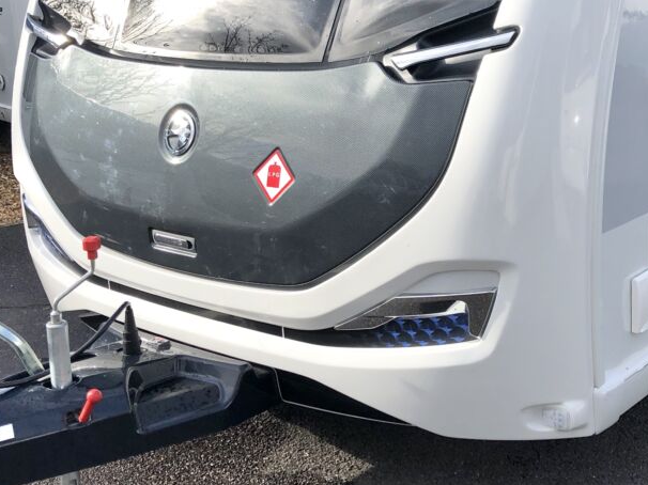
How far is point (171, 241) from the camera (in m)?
2.895
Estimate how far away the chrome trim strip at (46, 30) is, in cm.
348.4
